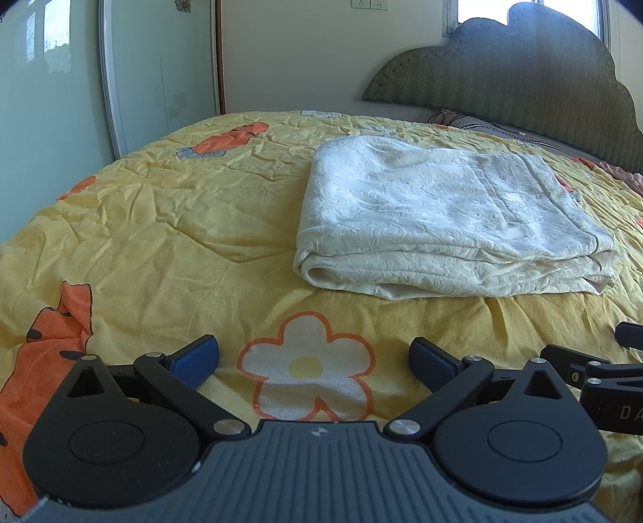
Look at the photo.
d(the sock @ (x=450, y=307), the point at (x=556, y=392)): Not in the image
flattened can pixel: Not in view
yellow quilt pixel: (x=160, y=241)
